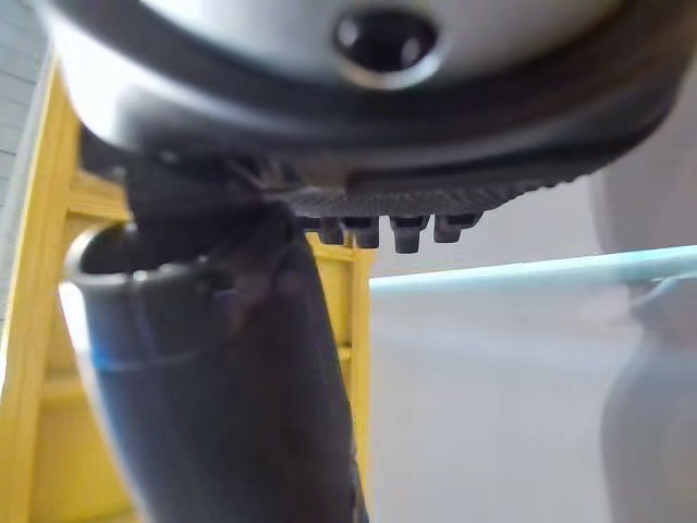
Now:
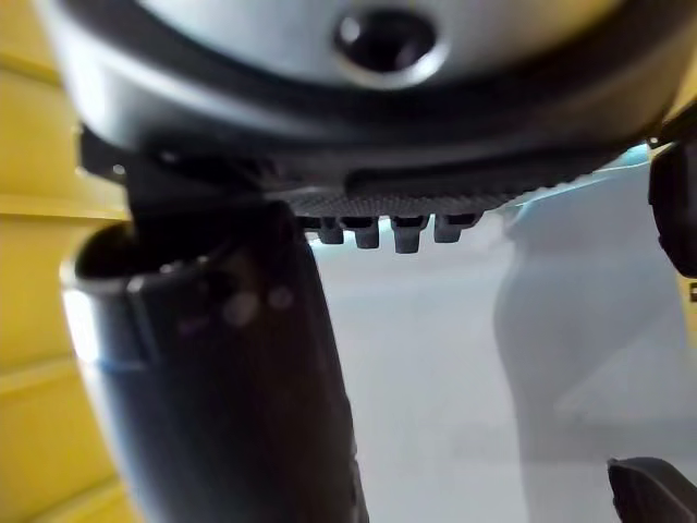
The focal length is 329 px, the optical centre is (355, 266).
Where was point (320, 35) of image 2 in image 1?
moved
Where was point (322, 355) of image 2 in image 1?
on the gripper
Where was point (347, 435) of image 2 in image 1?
on the gripper
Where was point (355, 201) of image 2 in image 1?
on the gripper
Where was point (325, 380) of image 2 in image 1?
on the gripper
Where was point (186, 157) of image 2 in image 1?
on the gripper
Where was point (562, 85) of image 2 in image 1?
on the gripper
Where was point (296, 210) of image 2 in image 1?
on the gripper
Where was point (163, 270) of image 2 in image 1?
on the gripper
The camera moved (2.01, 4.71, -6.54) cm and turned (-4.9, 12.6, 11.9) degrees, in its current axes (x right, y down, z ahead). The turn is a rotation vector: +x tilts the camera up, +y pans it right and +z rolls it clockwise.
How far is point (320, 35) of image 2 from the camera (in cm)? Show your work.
In image 1: it moved, so can't triangulate
Estimated depth ≈ 4.1 cm
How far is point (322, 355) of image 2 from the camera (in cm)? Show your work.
In image 1: it moves with the camera, so can't triangulate
Estimated depth ≈ 6.5 cm
